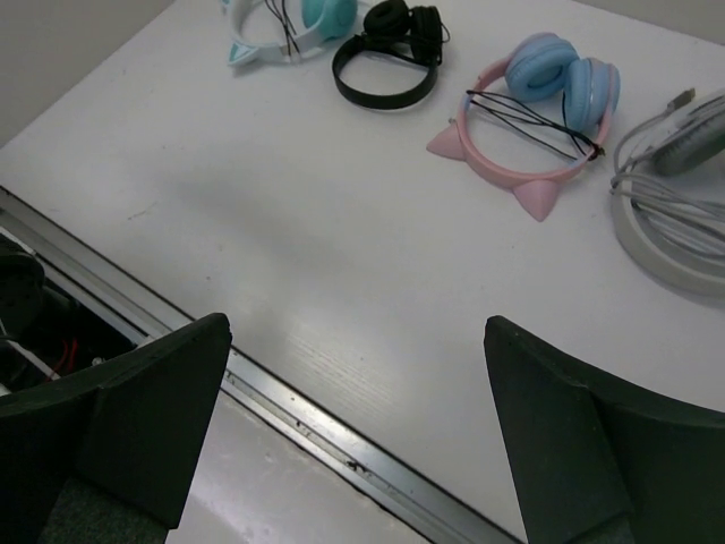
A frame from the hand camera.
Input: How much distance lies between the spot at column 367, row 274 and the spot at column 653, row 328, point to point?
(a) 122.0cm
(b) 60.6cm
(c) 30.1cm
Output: c
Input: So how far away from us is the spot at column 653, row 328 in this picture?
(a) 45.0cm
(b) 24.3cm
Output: a
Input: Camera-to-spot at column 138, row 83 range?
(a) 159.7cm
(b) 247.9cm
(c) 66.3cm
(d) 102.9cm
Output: c
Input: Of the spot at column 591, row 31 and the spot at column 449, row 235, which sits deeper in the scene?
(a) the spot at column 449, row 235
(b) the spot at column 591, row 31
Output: b
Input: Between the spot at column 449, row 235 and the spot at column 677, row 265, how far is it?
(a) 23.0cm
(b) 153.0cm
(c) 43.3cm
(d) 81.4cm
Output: a
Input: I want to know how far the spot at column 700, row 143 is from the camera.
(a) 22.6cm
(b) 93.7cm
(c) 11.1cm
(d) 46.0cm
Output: d
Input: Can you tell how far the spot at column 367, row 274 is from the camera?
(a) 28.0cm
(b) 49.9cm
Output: b
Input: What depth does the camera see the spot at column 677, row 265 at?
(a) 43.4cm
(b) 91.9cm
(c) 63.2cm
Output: a
